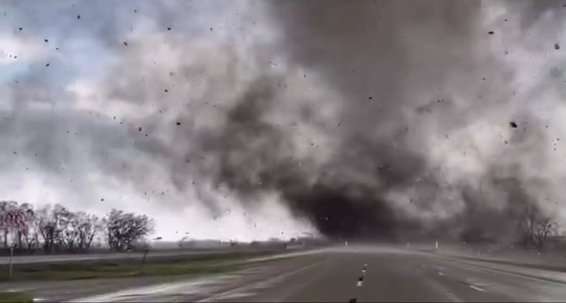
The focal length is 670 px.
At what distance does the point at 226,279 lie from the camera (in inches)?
1462

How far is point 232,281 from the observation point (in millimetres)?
35000

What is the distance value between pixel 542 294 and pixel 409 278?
33.1 ft

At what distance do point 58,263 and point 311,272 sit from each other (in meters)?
22.9

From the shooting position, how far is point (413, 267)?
49156 mm

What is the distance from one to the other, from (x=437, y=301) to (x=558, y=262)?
47645 millimetres

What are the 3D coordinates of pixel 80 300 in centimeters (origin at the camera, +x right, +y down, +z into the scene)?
(-728, 535, 2425)

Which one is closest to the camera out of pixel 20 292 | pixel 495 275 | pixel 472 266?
pixel 20 292

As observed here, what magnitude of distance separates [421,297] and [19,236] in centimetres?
4644

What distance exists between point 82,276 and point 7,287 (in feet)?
30.4

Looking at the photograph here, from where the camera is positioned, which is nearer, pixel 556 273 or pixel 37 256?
pixel 556 273

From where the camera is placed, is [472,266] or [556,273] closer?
[556,273]

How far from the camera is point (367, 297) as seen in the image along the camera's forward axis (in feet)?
74.3

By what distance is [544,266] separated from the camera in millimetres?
53594

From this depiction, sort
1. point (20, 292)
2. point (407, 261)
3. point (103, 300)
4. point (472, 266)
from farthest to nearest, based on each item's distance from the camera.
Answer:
point (407, 261), point (472, 266), point (20, 292), point (103, 300)

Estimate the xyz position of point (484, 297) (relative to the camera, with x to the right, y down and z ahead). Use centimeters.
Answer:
(689, 499, 2298)

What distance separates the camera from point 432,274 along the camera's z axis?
38.8 meters

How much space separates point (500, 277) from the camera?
1492 inches

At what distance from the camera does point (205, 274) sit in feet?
145

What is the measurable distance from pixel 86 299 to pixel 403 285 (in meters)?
13.0

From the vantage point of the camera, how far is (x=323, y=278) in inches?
1387

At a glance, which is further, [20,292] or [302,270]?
[302,270]

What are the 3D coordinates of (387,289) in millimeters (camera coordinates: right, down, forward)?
(4122, 5438, 26562)
